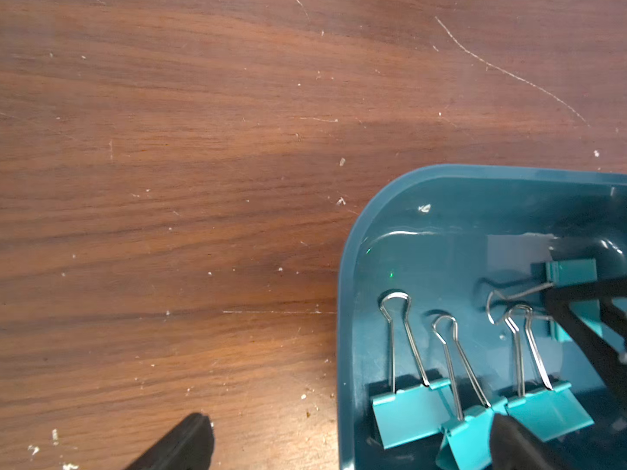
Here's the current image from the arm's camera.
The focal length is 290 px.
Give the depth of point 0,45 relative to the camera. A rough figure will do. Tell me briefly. Looks like 18 cm.
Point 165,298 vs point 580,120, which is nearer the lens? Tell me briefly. Point 165,298, I think.
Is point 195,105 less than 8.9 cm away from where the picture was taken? No.
